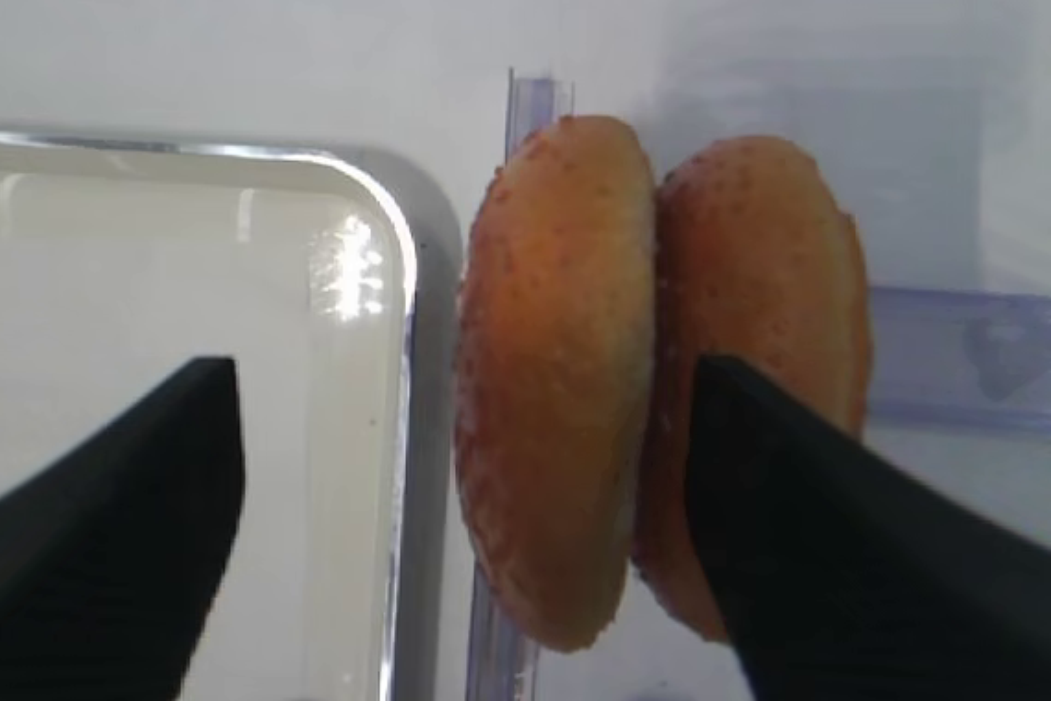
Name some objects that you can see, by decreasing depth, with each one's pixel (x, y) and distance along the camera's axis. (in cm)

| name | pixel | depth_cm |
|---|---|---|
| orange-brown bread roll | [760, 262] | 14.3 |
| orange-brown bread roll | [555, 349] | 12.5 |

